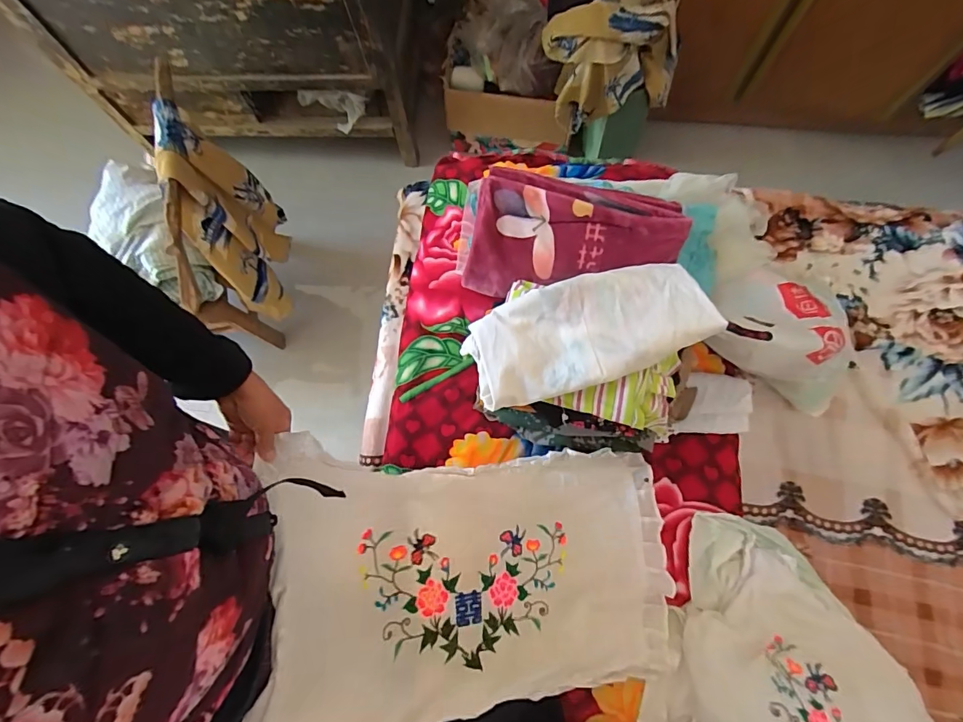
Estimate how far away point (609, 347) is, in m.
0.623
